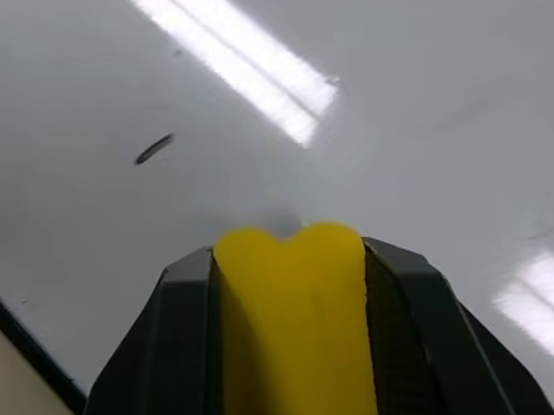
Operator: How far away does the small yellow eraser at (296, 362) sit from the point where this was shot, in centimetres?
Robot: 8.7 cm
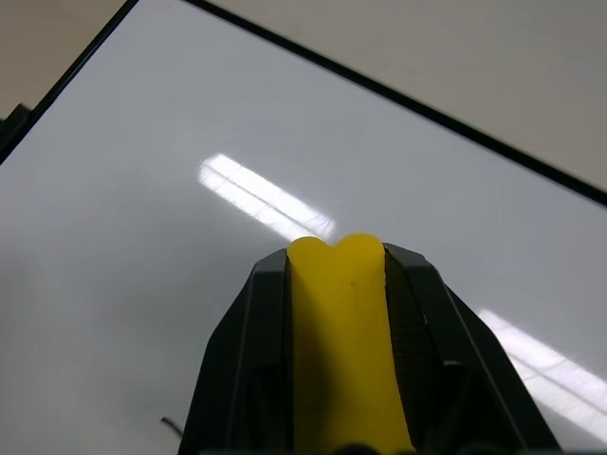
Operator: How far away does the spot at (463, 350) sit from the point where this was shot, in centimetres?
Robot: 6.4 cm
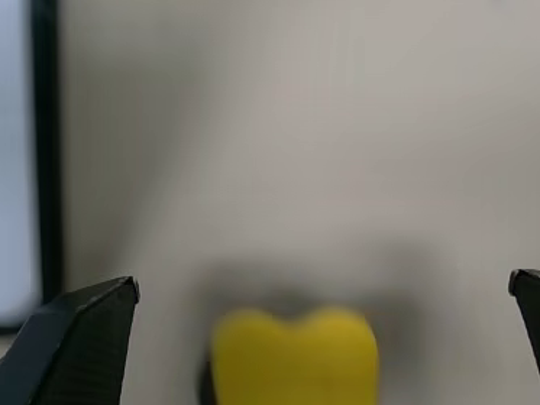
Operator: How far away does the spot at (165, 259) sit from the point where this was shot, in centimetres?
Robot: 11.5 cm
